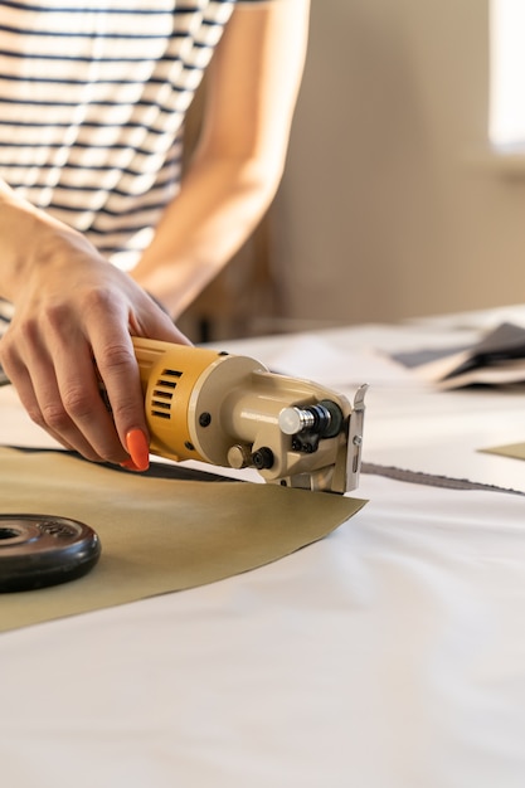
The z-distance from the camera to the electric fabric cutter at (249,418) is 86 centimetres.
